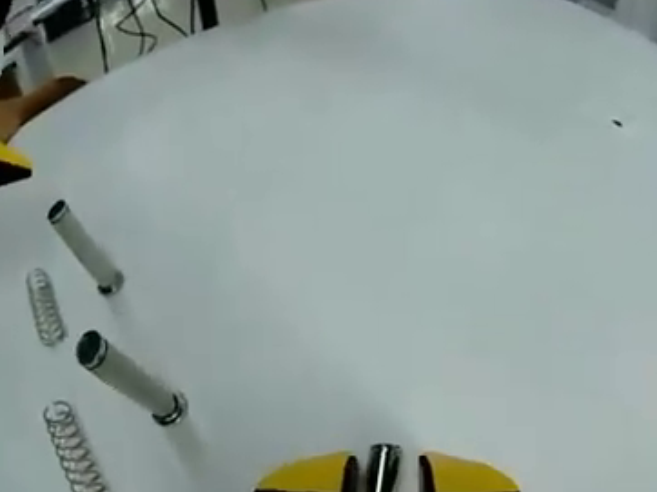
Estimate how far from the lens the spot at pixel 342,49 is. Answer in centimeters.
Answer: That's 37.0 cm.
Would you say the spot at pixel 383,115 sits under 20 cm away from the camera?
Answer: no
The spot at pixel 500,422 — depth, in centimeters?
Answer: I'd say 12.3 cm.
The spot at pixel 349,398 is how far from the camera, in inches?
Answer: It's 5.4 in away.
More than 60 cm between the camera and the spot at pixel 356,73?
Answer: no
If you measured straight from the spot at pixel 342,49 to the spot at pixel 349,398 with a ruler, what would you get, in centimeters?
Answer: That's roughly 35.3 cm.
